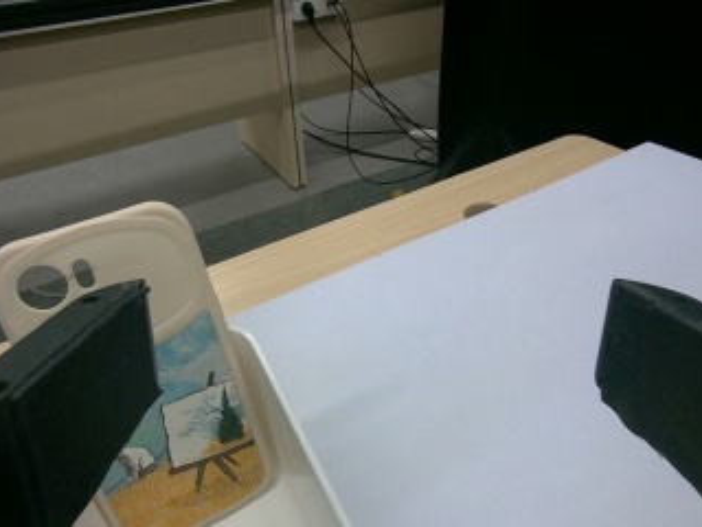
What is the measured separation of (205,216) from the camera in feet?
5.783

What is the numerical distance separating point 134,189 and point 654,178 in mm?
1903

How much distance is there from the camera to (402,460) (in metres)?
0.280

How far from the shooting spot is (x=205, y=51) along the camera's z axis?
4.774 ft

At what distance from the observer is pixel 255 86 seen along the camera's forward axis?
1.601 meters

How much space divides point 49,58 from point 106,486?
1427mm

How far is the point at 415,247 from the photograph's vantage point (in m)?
0.444

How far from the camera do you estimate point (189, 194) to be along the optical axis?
1.907 meters

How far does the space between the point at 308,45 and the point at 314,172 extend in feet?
1.763

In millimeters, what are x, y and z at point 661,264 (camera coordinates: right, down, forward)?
(266, 1, 413)

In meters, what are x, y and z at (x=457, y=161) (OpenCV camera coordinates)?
(0.342, -0.330, 1.547)

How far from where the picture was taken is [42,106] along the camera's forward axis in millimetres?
1320

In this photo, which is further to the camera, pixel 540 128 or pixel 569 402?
pixel 540 128

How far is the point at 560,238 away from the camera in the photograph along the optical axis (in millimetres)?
446

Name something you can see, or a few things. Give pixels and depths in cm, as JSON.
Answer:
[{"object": "upright phone case", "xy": [196, 389], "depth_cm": 22.5}]

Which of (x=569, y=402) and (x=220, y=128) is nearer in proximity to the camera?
(x=569, y=402)

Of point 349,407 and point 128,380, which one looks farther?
point 349,407

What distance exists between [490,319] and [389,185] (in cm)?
153.5
